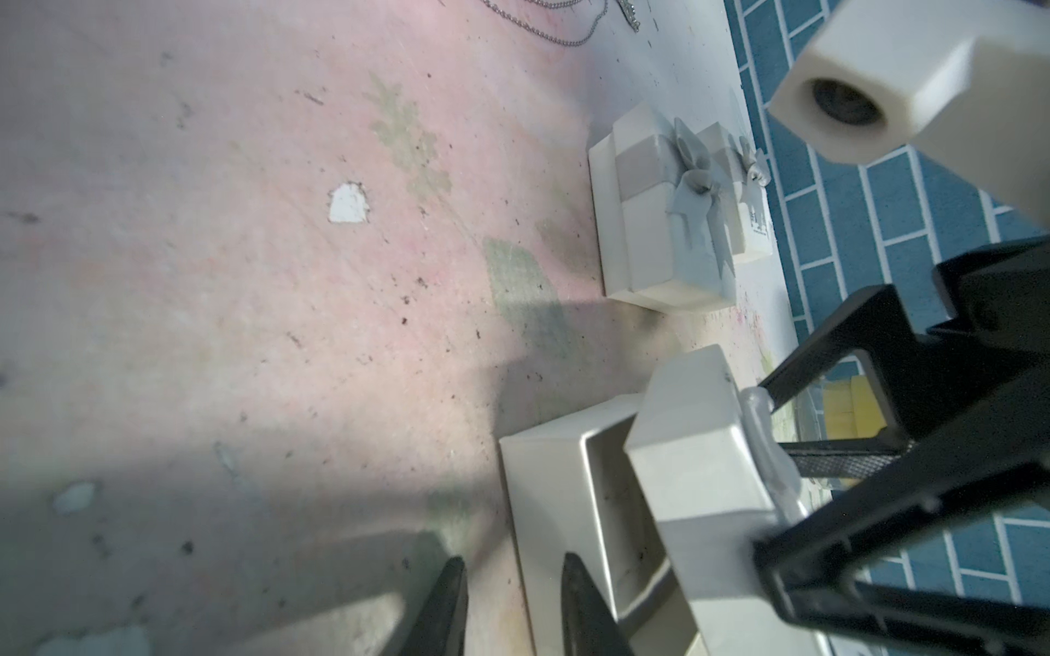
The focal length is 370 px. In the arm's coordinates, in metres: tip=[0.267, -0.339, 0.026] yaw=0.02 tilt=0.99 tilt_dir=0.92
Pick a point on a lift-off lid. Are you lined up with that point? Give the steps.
Lift-off lid: pixel (692, 454)
Where the gripper would land if it went straight down: (490, 553)
Offset right in the image ≈ 0.008 m
Offset up in the image ≈ 0.025 m
Image right, in the arm's axes = (cos(yaw), sin(yaw)) = (cos(0.02), sin(0.02)) = (1.000, 0.020)
Image up, in the arm's axes = (-sin(yaw), cos(yaw)) = (-0.020, 1.000)
Move = offset right × image right + offset up × image up = 0.008 × (1.000, 0.020) + 0.025 × (-0.020, 1.000) = (0.007, 0.025) m
Target = tip + move = (0.267, -0.339) + (0.007, 0.025) = (0.274, -0.314) m
Distance to move = √(0.007² + 0.025²) = 0.026 m
Lined up (within 0.02 m)? 0.026 ≥ 0.02, so no
